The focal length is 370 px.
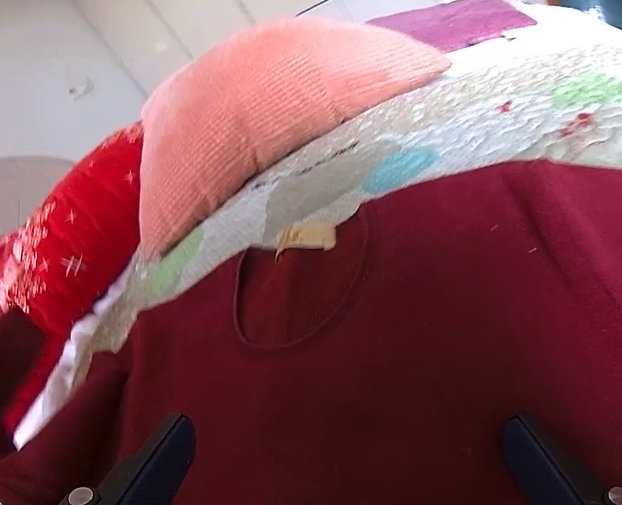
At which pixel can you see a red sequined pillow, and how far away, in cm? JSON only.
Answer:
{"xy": [61, 241], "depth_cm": 46.6}

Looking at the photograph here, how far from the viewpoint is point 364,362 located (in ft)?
0.47

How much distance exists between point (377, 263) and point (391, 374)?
0.225 feet

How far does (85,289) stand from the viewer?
1.579ft

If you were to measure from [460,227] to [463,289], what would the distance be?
0.04m

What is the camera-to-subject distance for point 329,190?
289 mm

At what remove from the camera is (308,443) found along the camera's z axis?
129 mm

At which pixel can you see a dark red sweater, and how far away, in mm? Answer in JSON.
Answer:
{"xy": [460, 366], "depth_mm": 118}

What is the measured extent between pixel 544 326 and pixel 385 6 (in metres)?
1.85

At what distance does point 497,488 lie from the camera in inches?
3.15

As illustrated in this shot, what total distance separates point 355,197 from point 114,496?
0.23 m

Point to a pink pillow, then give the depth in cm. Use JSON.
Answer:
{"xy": [269, 98], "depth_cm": 37.6}

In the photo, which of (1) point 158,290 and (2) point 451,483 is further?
(1) point 158,290

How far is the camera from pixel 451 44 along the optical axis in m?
0.47

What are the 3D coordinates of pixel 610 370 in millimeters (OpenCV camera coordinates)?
(92, 32, 81)

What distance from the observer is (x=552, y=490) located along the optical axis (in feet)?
0.20

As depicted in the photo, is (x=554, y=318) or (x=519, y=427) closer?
(x=519, y=427)

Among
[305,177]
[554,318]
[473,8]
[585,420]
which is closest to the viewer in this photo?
[585,420]

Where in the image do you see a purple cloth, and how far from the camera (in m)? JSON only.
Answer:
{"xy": [454, 22], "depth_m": 0.494}

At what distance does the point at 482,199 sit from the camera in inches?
6.79

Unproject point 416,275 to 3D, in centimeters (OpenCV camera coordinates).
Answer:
(4.8, 1.0, 16.4)

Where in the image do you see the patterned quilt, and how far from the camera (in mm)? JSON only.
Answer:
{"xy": [550, 111], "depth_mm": 209}
